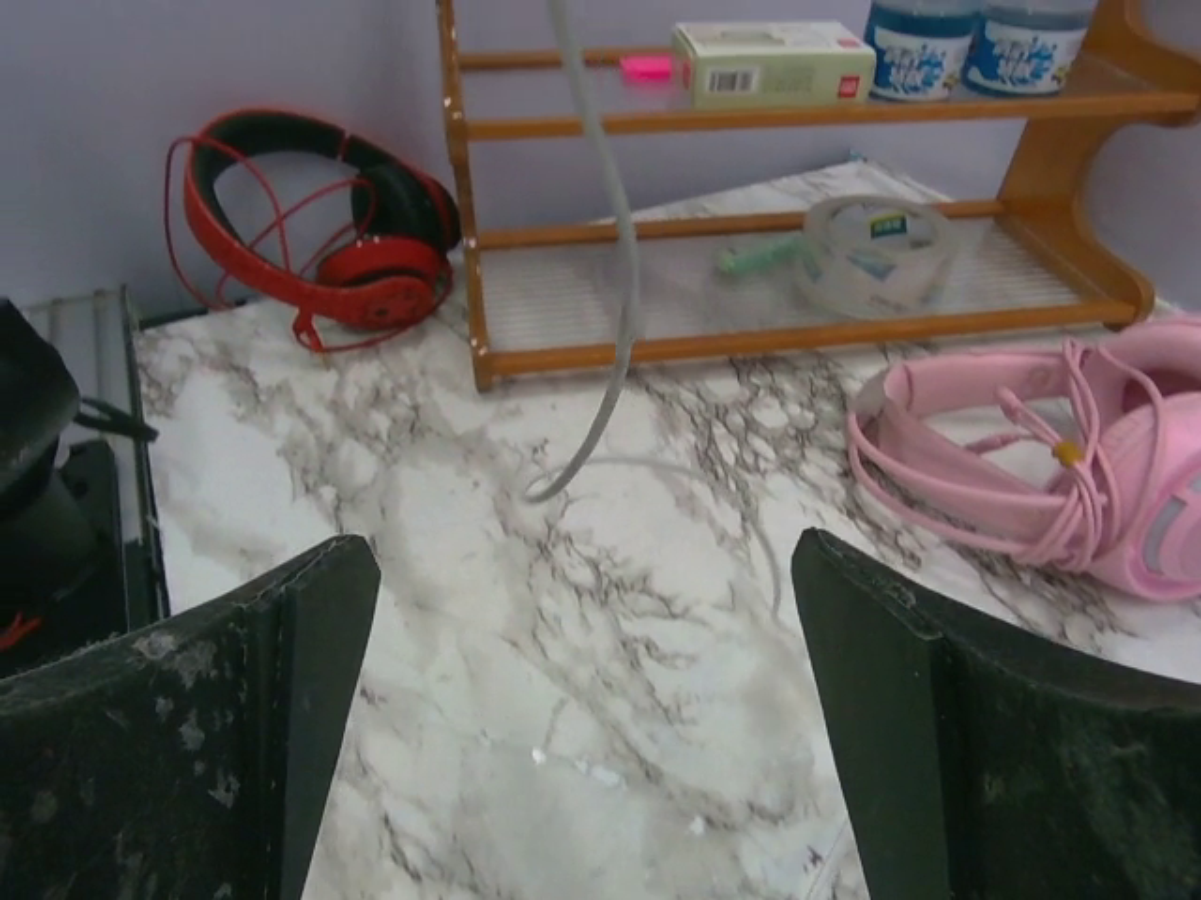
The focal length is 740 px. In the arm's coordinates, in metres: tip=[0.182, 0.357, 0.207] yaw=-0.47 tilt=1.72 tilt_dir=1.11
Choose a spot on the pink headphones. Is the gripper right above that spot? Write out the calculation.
Pink headphones: at (1115, 516)
Spot straight below the gripper: (578, 891)
Gap right in the picture ≈ 0.242 m
Gap up in the picture ≈ 0.131 m
Picture right, in the arm's axes = (cos(yaw), sin(yaw)) = (cos(-0.47), sin(-0.47)) = (0.892, -0.453)
Picture up, in the arm's axes = (-sin(yaw), cos(yaw)) = (0.453, 0.892)
Move = gap right * picture right + gap up * picture up = 0.242 * (0.892, -0.453) + 0.131 * (0.453, 0.892) = (0.275, 0.007) m
Goal = tip + move = (0.182, 0.357) + (0.275, 0.007) = (0.457, 0.364) m
Length of the move = sqrt(0.275^2 + 0.007^2) = 0.275 m
Lined up (within 0.02 m)? 0.275 >= 0.02, so no
